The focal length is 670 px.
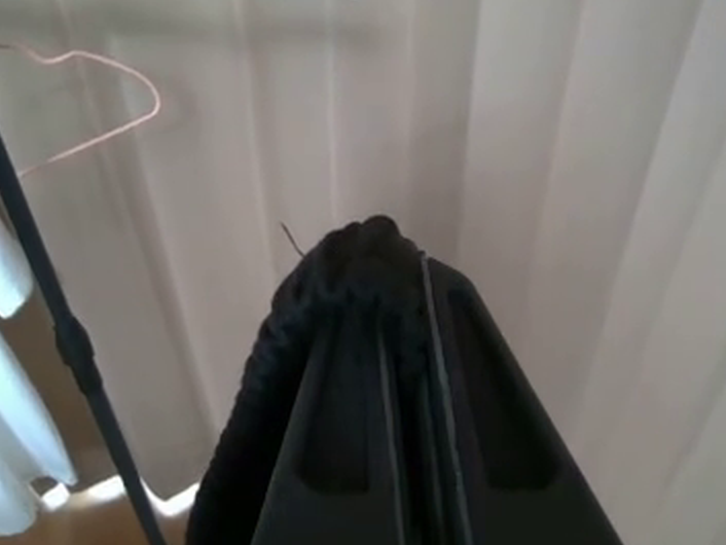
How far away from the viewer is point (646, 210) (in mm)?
768

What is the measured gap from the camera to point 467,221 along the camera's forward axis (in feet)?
2.673

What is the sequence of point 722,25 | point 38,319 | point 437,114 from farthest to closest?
1. point 38,319
2. point 437,114
3. point 722,25

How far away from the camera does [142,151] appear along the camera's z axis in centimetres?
80.0

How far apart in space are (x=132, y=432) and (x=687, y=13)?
106.4 cm

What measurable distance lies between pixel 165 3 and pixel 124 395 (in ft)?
2.273

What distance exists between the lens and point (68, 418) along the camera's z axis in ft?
3.967

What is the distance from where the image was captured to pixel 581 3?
634 millimetres

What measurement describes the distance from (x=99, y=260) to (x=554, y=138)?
0.633 meters

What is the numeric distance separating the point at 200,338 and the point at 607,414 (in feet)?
2.051

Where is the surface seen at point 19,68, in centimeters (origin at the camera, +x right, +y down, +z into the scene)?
(-39.4, -23.3, 77.1)

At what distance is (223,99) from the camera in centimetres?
77.3

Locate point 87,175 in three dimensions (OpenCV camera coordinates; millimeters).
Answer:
(-355, -124, 864)

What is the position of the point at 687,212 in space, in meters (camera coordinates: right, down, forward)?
(0.364, -0.066, 0.761)

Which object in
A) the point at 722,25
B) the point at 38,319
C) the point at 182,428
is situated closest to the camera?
the point at 722,25

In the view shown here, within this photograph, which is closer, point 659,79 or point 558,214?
point 659,79

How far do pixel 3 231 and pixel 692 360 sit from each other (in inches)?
36.22

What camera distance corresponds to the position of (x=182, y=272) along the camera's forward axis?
3.022 feet

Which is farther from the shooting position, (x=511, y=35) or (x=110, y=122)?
(x=110, y=122)

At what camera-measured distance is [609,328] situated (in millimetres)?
891

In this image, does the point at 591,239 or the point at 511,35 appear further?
the point at 591,239

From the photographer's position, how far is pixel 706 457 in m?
1.033

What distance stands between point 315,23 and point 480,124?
0.200 m
